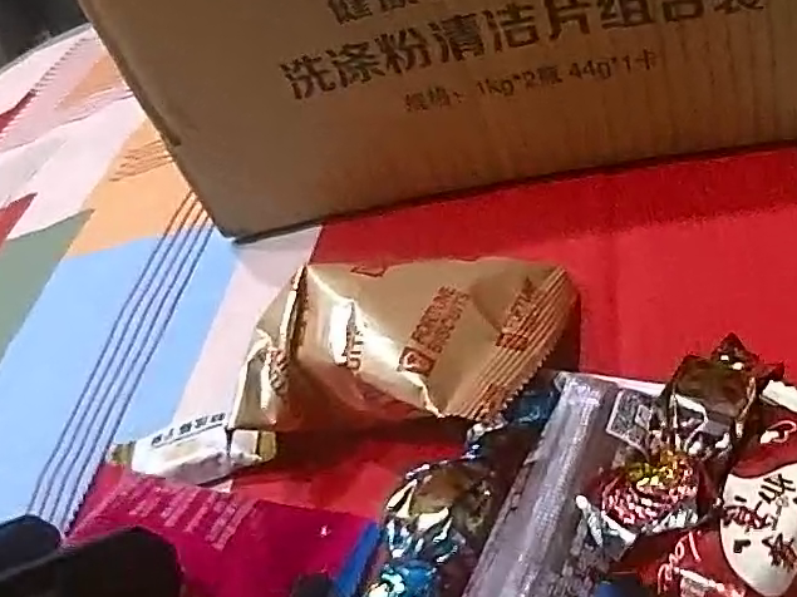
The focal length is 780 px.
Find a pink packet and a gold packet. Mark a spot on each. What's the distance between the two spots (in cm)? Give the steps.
Pink packet: at (244, 548), depth ≈ 15.1 cm
Gold packet: at (411, 339), depth ≈ 15.2 cm
Gap across the image ≈ 5.5 cm
Depth gap = 15.2 - 15.1 = 0.1 cm
Distance = √(gap across the image² + depth gap²) = √(5.5² + 0.1²) = 5.5 cm
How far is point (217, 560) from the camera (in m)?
0.146
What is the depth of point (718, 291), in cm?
18.4
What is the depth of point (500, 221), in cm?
22.6
